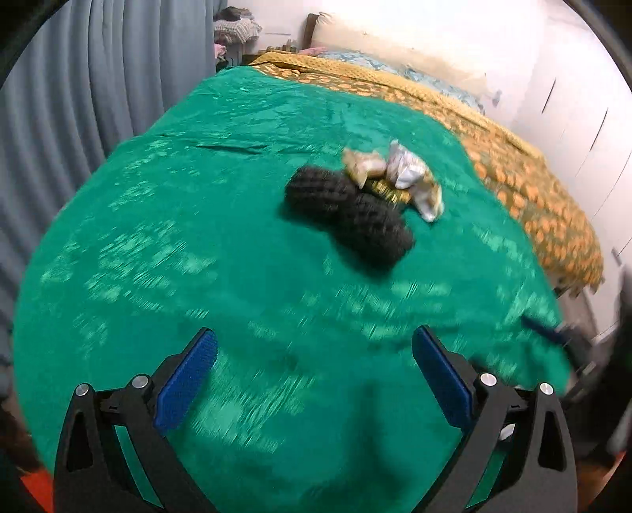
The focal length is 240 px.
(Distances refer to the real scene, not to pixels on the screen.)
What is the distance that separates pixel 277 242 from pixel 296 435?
142 millimetres

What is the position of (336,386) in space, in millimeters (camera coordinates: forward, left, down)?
(131, -12, 73)

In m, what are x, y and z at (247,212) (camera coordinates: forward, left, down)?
(0.210, 0.062, -0.047)

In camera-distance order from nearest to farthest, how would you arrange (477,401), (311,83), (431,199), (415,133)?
(477,401) → (431,199) → (415,133) → (311,83)

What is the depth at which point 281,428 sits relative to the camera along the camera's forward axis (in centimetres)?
11.1

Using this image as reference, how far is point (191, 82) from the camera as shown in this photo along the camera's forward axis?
114.1 centimetres

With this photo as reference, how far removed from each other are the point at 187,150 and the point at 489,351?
1.330 feet

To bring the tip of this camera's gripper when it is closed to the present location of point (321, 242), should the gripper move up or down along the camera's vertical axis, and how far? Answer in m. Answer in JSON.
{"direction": "up", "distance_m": 0.053}

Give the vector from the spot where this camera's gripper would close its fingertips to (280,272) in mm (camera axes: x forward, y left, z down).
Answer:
(45, 26, -29)

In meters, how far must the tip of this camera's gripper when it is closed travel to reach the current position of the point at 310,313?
0.029

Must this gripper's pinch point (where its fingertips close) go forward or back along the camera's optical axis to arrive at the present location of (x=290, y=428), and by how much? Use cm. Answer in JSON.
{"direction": "back", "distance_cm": 1.9}

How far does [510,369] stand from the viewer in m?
0.148

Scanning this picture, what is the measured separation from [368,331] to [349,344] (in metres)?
0.017

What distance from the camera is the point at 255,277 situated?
0.556 feet

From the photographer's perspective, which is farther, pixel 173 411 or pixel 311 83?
pixel 311 83

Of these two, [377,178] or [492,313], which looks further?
[377,178]

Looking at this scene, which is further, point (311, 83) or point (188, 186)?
point (311, 83)

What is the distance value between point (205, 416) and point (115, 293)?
4.50 inches

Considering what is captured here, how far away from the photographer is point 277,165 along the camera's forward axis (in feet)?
0.872

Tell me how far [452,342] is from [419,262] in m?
0.080

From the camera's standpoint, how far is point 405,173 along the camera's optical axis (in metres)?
0.234

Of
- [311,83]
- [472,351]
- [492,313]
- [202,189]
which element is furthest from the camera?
[311,83]

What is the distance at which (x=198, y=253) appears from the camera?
0.173m

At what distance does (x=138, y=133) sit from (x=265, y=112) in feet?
4.177

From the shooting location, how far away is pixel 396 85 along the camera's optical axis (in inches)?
33.00

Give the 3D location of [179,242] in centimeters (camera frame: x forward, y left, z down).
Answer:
(17.6, 11.3, -1.8)

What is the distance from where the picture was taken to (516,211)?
0.455 meters
